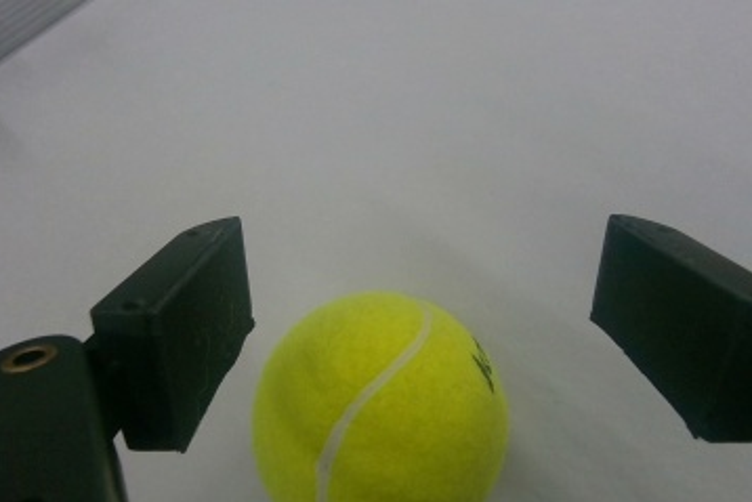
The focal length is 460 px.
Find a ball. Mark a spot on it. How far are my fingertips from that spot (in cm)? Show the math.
Where the fingertips would meet: pixel (426, 278), depth ≈ 11.2 cm
Ball: pixel (383, 404), depth ≈ 9.5 cm
Ahead = object depth - fingertip depth = 9.5 - 11.2 = -1.7 cm
Right of the fingertips ≈ -1.0 cm
Down from the fingertips ≈ 2.5 cm
Total distance = √(ahead² + right² + down²) = √((-1.7)² + (-1.0)² + 2.5²) = 3.2 cm
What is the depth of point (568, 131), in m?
0.19
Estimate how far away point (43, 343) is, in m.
0.07
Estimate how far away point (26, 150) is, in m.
0.25
